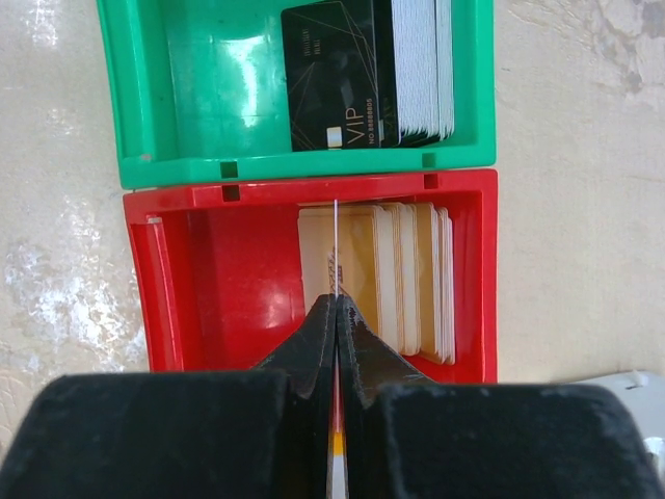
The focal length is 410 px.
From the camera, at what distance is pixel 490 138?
19.3 cm

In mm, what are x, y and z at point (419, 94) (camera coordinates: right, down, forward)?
(39, -81, 203)

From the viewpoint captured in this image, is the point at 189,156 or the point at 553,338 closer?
the point at 189,156

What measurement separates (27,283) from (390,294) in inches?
8.07

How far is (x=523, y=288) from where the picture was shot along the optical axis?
0.30m

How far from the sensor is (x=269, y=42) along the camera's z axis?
0.24m

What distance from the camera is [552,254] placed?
30.0cm

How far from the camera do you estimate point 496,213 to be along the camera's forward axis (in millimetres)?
199

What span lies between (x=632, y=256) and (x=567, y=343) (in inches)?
3.34

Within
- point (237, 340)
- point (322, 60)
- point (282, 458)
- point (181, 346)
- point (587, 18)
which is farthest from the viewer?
point (587, 18)

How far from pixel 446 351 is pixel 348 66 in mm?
170

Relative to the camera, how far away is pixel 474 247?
206 mm

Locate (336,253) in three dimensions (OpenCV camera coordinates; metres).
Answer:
(-0.003, -0.002, 0.229)

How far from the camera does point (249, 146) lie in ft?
0.79

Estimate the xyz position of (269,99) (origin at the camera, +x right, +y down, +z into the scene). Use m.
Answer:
(-0.042, -0.092, 0.240)

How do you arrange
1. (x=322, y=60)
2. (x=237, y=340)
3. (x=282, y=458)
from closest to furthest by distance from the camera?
(x=282, y=458) → (x=322, y=60) → (x=237, y=340)

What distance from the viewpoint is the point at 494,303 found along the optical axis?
20.7cm

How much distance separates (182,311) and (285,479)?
0.623 feet

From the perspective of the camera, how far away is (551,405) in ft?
0.10

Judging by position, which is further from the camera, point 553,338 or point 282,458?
point 553,338

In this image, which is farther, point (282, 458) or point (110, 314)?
point (110, 314)

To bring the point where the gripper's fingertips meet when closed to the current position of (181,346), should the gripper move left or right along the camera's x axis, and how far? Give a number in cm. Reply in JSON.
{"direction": "left", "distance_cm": 8.1}

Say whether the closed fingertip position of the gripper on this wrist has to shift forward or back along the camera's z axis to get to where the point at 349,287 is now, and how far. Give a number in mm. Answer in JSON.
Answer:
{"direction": "forward", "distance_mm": 89}

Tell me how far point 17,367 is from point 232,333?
0.12 m

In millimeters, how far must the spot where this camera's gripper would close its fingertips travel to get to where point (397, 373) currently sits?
72

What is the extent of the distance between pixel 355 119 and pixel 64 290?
194 mm

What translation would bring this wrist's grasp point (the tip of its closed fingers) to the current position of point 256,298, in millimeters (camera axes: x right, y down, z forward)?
(-51, 9, 105)
